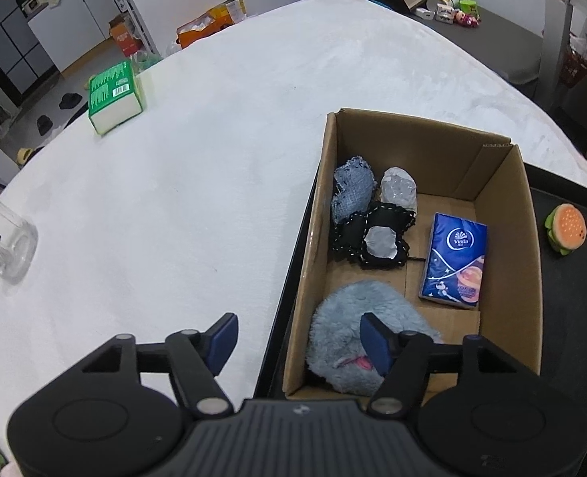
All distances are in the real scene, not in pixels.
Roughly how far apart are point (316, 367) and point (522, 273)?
0.152 meters

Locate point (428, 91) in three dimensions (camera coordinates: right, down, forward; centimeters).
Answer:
(18.5, -20.6, 34.6)

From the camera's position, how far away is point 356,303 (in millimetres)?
167

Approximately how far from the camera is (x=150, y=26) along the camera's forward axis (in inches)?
40.29

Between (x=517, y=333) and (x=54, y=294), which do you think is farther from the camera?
(x=54, y=294)

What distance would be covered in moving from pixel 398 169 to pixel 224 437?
0.785ft

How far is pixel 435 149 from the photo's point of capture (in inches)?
8.42

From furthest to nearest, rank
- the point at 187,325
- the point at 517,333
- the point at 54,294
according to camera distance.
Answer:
the point at 54,294
the point at 187,325
the point at 517,333

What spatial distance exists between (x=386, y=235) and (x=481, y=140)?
11.0 cm

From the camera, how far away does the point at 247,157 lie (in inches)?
13.23

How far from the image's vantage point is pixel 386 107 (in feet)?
1.118

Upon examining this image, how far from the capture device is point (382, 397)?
61 millimetres

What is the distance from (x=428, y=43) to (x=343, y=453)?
0.565 m

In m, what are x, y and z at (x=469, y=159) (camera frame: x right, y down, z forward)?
(0.145, -0.067, 0.210)

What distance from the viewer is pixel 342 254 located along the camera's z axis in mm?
253

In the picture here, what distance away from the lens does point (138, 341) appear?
0.847 feet

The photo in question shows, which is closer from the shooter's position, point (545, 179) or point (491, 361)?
point (491, 361)

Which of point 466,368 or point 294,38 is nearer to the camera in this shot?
point 466,368

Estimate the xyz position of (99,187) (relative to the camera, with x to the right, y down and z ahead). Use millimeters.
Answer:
(-290, -79, 373)

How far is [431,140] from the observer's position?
206 mm

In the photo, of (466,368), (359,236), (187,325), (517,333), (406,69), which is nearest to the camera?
(466,368)

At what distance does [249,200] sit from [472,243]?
22.0 centimetres

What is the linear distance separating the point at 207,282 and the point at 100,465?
24.6 centimetres
